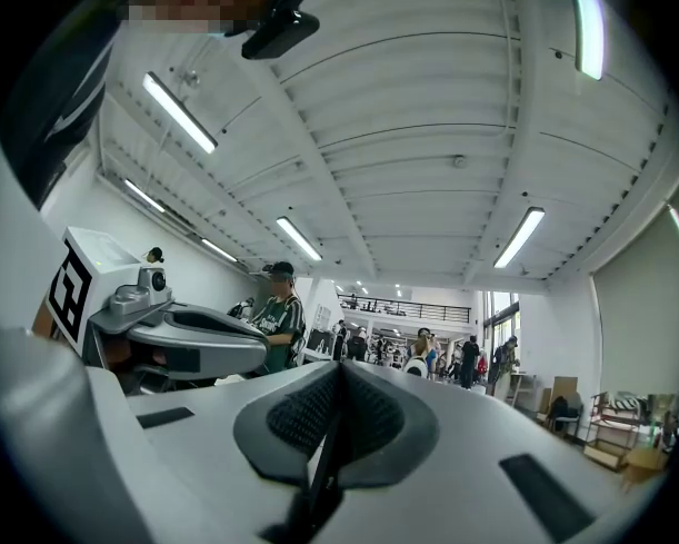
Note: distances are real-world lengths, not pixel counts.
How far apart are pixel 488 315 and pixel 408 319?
7.980 feet

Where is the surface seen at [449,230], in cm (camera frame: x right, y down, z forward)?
(166.7, -63.6, 226.5)

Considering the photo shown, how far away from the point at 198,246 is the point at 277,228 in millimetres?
2862

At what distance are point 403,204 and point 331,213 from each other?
111.5cm

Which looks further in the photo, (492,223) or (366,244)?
(366,244)

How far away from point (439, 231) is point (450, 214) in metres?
0.407

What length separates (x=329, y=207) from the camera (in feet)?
8.262

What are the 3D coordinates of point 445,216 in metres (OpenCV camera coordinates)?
(1.459, -0.781, 2.062)

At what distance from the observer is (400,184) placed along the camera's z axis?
1.841 metres

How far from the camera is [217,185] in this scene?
2.420 meters

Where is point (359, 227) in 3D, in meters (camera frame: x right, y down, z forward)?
(0.337, -0.752, 2.793)

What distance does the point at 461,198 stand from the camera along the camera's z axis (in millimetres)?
1720

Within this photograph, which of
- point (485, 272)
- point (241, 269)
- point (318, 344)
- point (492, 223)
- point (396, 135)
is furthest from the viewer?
point (241, 269)

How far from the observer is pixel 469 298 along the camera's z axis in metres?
4.224

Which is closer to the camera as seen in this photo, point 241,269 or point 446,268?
point 446,268

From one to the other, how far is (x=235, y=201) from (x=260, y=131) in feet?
5.449

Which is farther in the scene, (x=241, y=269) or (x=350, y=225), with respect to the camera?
(x=241, y=269)

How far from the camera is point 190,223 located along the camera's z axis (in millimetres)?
3684

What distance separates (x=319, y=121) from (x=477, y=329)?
19.017ft

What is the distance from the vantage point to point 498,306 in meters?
3.598

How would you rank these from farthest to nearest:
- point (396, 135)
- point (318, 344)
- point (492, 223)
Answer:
1. point (318, 344)
2. point (492, 223)
3. point (396, 135)

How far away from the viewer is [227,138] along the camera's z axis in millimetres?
1619

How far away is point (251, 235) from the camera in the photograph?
12.597ft
